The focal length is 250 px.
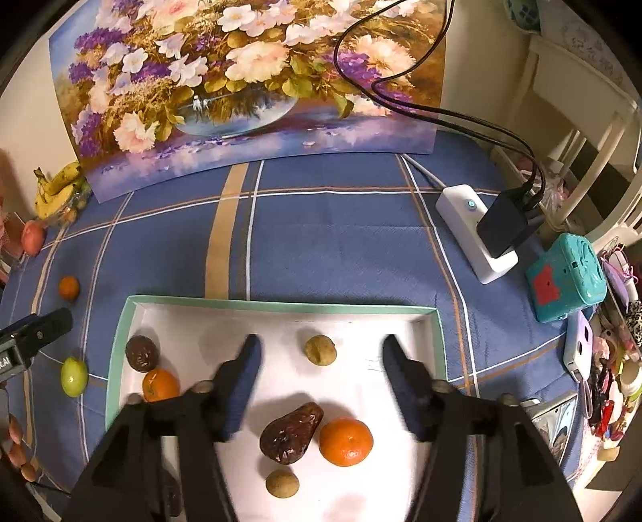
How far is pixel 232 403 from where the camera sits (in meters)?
0.072

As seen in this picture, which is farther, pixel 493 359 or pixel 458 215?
pixel 458 215

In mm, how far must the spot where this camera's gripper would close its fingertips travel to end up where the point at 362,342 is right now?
80

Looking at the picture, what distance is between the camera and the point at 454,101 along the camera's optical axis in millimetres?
304

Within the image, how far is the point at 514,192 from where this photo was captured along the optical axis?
15.6 centimetres

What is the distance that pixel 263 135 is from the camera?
0.925 feet

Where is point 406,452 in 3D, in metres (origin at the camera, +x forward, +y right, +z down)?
(0.153, 0.070, 0.144)

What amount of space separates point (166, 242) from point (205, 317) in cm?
11.5

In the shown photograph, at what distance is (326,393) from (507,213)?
218 millimetres

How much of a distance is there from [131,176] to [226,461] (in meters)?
0.412

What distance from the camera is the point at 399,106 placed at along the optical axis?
25.5 centimetres

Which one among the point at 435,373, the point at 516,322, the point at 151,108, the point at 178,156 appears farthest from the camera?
the point at 178,156

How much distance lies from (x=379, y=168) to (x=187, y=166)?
0.901 feet

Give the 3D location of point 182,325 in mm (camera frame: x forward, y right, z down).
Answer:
(207, -132, 48)

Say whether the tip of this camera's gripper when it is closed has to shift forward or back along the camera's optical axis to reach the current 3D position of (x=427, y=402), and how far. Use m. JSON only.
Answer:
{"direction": "back", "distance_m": 0.064}

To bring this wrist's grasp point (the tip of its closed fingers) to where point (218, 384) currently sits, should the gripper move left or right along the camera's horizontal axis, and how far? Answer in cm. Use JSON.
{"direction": "left", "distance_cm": 3.7}

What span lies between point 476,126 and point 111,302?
2.129 ft

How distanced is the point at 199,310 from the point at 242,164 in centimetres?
21.6

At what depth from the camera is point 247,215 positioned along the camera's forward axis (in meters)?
0.259

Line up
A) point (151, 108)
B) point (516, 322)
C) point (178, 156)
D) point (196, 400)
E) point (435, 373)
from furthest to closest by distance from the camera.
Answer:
point (178, 156) → point (151, 108) → point (516, 322) → point (435, 373) → point (196, 400)

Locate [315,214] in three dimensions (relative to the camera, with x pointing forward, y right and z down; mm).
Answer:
(259, -5, -65)

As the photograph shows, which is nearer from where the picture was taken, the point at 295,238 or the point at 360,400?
the point at 360,400

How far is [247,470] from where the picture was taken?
0.487ft

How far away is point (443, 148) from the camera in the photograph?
329 millimetres

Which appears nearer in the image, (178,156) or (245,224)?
(245,224)

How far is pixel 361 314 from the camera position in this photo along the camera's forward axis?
0.194 m

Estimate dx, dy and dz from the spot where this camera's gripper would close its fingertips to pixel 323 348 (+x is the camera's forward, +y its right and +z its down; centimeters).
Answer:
(4.8, 0.1, 1.7)
